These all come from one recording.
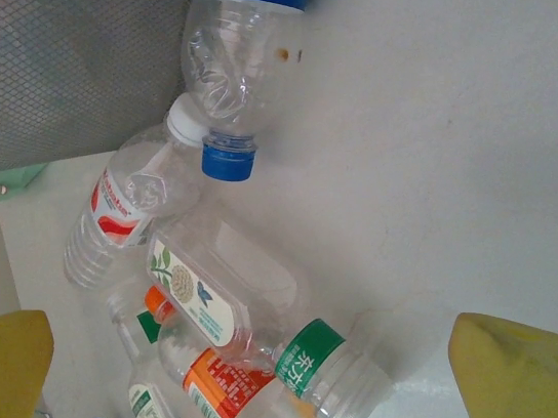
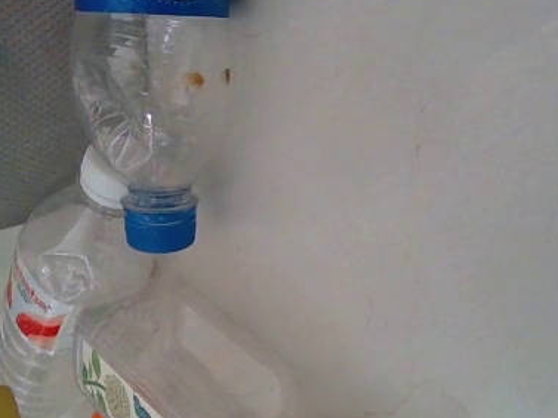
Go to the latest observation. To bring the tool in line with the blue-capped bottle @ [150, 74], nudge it left.
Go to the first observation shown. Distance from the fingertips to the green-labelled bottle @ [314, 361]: 4.8 inches.
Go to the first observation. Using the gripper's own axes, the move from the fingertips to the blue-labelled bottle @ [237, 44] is 0.3 inches to the left, 1.8 inches up and 5.3 inches forward.
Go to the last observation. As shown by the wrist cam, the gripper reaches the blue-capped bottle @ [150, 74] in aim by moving up.
